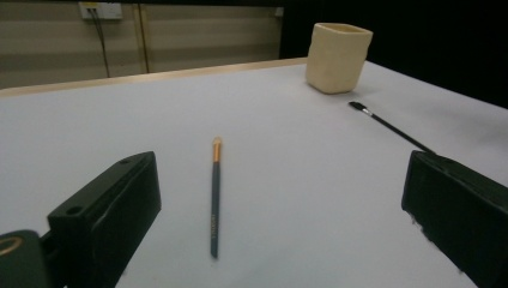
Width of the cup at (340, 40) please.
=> Around 9.9 cm.
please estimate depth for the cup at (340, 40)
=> Around 42.7 cm.
